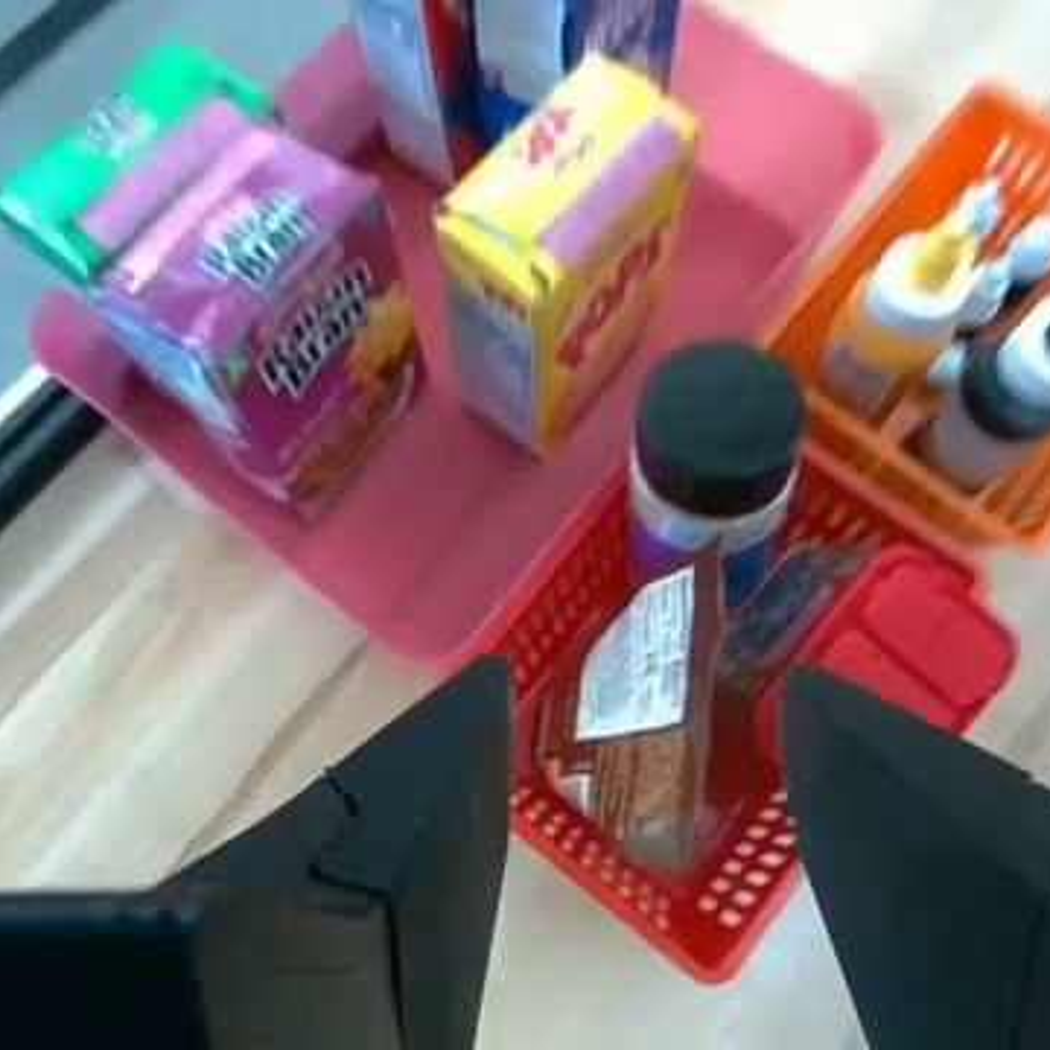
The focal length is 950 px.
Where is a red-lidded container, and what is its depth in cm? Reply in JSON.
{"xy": [908, 640], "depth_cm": 24.3}
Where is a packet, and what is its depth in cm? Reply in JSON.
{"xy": [252, 304], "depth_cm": 24.4}
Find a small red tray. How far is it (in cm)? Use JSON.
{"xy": [453, 508], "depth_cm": 35.9}
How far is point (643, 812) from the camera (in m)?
0.25
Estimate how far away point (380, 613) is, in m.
0.35
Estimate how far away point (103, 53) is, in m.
1.42
